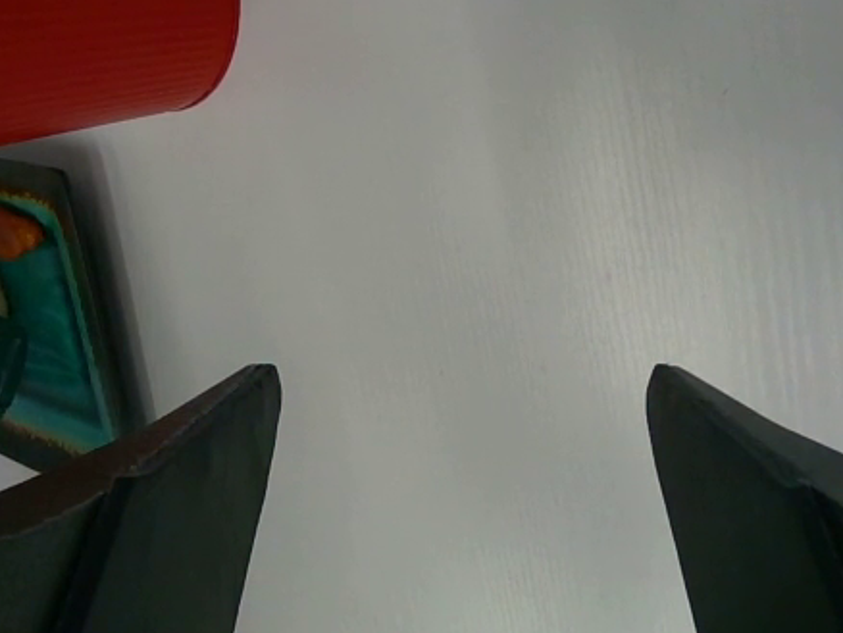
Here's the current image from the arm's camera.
Looking at the image, how far left or right of the fingertips is the tray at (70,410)?
[A] right: 235 millimetres
[B] left: 235 millimetres
B
Still short of the tray after the jaws advance 300 millimetres straight ahead?
[A] Yes
[B] No
B
